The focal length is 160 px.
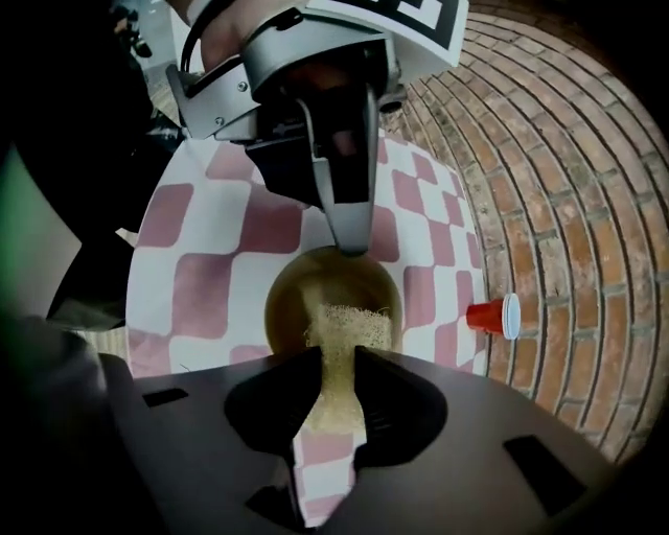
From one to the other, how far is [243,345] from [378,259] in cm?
19.0

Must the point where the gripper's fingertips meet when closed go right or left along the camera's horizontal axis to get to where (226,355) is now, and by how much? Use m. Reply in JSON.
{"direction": "left", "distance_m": 0.107}

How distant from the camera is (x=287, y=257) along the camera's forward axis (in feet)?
0.56

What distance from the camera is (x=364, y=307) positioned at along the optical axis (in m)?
0.13

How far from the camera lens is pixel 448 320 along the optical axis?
0.760 feet

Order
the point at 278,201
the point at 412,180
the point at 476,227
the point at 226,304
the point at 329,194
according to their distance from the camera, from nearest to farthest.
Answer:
the point at 329,194
the point at 226,304
the point at 278,201
the point at 412,180
the point at 476,227

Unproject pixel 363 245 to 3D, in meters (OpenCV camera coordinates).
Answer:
(0.018, -0.015, 0.102)

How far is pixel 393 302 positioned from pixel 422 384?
95 mm

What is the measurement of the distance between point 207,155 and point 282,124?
16.7cm

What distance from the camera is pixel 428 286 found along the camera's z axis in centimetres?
22.7

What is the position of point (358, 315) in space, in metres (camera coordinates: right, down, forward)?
(0.018, 0.039, 0.130)

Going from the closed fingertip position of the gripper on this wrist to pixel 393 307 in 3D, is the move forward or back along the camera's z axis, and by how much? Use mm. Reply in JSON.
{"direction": "forward", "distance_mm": 34}

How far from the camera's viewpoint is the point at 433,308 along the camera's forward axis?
0.22 meters

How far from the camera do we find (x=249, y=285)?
0.15m

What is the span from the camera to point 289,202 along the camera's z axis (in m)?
0.18

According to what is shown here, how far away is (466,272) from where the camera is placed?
0.27 m

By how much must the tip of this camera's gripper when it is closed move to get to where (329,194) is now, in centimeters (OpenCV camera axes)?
(0.4, -9.1, -2.8)

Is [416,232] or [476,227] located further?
[476,227]

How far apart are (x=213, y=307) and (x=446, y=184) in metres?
0.50

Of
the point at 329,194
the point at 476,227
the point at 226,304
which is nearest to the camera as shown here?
the point at 329,194

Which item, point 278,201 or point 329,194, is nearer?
point 329,194

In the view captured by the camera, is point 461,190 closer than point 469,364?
No

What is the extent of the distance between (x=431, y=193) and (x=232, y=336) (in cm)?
40.0

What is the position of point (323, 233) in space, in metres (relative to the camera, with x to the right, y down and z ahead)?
(-0.015, -0.043, 0.191)

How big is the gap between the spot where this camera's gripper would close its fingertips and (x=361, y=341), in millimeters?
31

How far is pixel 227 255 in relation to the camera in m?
0.15

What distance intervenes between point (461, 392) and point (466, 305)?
301mm
